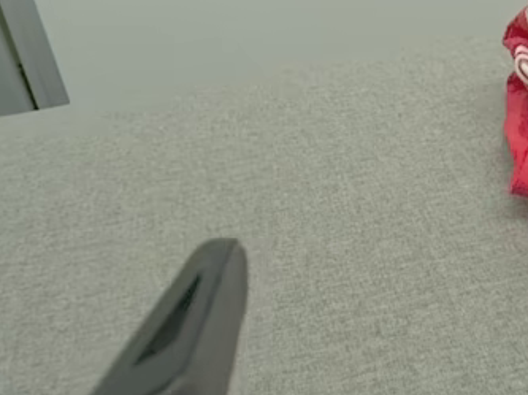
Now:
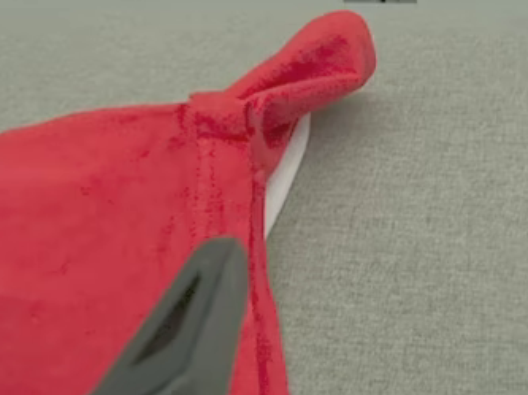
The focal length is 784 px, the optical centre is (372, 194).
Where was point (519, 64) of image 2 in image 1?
[96, 162]
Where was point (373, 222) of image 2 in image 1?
out of view
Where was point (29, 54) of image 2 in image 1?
out of view
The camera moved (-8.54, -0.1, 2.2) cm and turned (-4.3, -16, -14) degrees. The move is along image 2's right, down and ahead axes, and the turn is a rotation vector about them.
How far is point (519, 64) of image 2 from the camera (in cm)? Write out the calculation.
Same point in image 1: (96, 162)
Lens distortion: small
With the camera's turn undone = (96, 162) rotated by (4.3, 16, 14) degrees = (344, 69)
Shift in x = 344 - 519 = -175 px
Pixels from centre = 344 - 372 = -28 px
Depth = (focal length * move right - pixels from centre * move ahead) / shift = (784 * (-8.54) - (-28) * 2.2) / (-175) = (-6695.36 - (-61.6)) / (-175) = -6633.76 / (-175) = 37.9 cm
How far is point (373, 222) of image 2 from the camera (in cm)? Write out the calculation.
Same point in image 1: out of view, so can't triangulate
Estimated depth ≈ 28.1 cm
